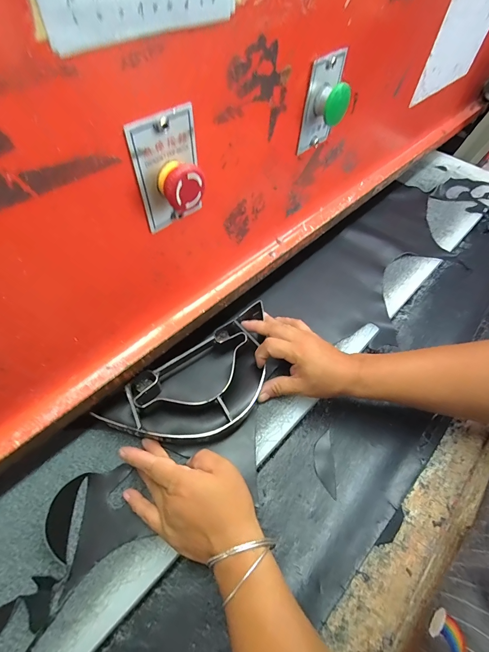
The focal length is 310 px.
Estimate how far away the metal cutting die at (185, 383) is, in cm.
39.5
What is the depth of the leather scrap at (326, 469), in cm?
40.0
